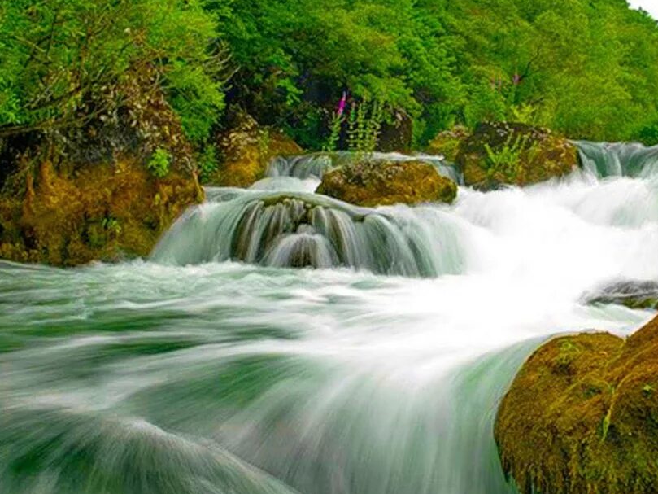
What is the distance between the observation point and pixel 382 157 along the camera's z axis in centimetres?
1467

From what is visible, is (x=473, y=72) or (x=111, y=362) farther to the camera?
(x=473, y=72)

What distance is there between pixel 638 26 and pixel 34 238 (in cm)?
3941

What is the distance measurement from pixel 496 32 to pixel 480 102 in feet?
7.23

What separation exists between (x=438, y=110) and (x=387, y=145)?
9.92ft

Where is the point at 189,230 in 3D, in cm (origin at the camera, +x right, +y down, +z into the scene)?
(-184, -21, 994)

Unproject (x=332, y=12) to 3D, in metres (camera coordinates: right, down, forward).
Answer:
(0.07, -4.69, 15.08)

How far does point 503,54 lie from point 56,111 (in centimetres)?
1680

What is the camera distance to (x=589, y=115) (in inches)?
921

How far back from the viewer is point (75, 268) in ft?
29.5

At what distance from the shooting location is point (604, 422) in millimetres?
2874

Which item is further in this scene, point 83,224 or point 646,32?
point 646,32

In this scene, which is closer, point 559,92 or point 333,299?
point 333,299

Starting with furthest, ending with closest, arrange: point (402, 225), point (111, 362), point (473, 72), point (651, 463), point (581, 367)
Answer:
point (473, 72) > point (402, 225) > point (111, 362) > point (581, 367) > point (651, 463)

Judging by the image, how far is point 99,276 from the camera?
342 inches

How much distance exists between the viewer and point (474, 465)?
371 cm

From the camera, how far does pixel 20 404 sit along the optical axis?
14.2 feet

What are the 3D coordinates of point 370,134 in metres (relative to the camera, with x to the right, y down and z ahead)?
(0.86, -2.31, 15.49)

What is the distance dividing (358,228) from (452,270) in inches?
53.7

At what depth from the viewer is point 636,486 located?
110 inches

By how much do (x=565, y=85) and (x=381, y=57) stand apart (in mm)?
8764

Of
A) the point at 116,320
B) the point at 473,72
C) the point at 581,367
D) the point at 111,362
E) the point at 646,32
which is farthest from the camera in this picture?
the point at 646,32

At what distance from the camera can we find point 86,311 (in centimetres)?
693
